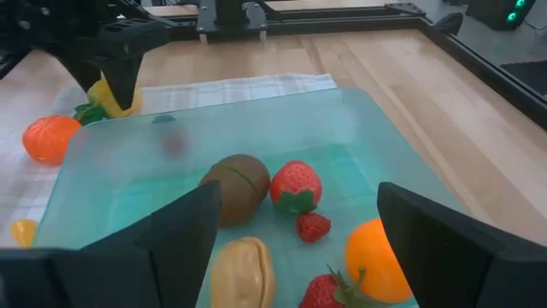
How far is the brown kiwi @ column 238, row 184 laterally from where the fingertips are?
0.04 m left

